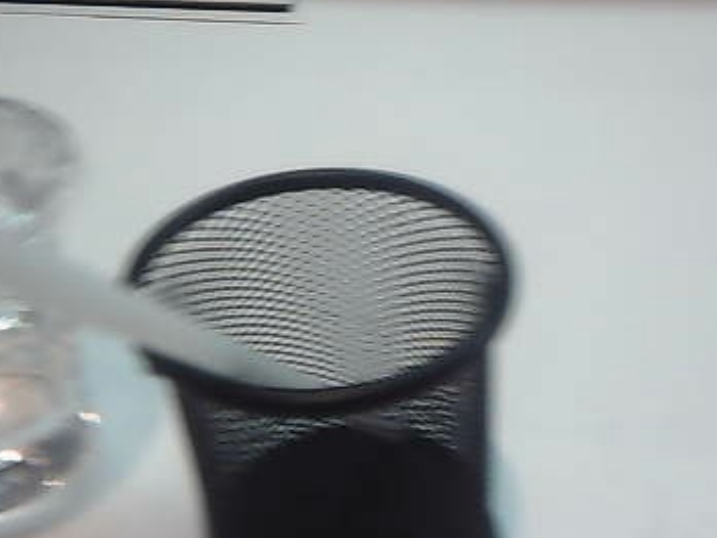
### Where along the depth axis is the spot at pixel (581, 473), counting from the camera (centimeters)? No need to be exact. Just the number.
29

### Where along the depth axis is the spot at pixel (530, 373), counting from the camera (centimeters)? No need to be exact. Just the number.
32

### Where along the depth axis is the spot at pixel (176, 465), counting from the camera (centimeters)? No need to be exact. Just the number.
30

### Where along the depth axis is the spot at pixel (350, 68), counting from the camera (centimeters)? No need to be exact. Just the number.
52

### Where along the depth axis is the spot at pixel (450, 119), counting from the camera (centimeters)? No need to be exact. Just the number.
47

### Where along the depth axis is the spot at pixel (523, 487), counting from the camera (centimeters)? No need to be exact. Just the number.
28

